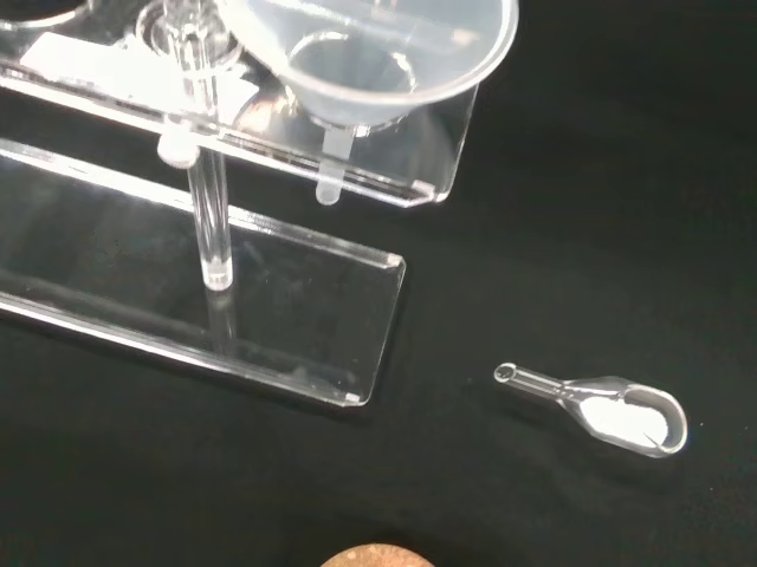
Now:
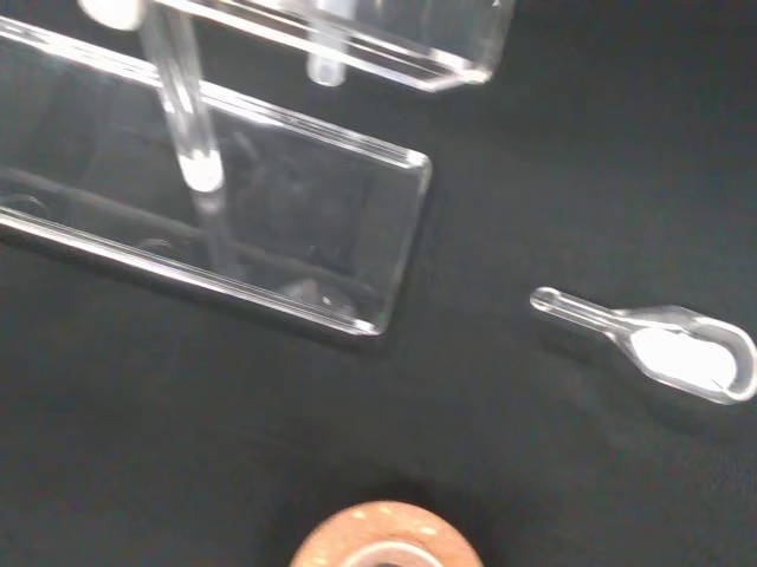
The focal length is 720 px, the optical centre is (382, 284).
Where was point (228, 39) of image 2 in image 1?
[237, 169]
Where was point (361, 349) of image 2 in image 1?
[349, 418]
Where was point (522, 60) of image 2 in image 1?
[476, 181]
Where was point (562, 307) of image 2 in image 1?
[520, 379]
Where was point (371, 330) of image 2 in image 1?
[359, 401]
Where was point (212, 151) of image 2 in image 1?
[228, 257]
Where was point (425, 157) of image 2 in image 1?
[401, 259]
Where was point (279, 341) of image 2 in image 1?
[282, 413]
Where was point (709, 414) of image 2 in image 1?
[647, 467]
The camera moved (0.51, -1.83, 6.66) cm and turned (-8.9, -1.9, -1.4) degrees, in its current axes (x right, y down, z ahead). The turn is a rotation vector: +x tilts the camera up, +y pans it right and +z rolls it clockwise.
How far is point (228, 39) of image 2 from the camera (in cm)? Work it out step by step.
Same point in image 1: (237, 169)
Lens distortion: small
Corrected for the turn = (237, 169) rotated by (8.9, 1.9, 1.4) degrees = (261, 48)
Shift in x = 261 - 228 = 33 px
Pixels from centre = 261 - 382 = -121 px
Depth = (focal length · move right - pixels from centre · move ahead) / shift = (720 · 0.51 - (-121) · 6.66) / 33 = (367.2 - (-805.86)) / 33 = 1173.06 / 33 = 35.5 cm
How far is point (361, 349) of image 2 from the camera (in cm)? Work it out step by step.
Same point in image 1: (349, 418)
Lens distortion: small
Corrected for the turn = (349, 418) rotated by (8.9, 1.9, 1.4) degrees = (371, 304)
Shift in y = 304 - 349 = -45 px
Pixels from centre = 304 - 284 = 20 px
Depth = (focal length · move down - pixels from centre · move ahead) / shift = (720 · (-1.83) - 20 · 6.66) / (-45) = (-1317.6 - 133.2) / (-45) = -1450.8 / (-45) = 32.2 cm
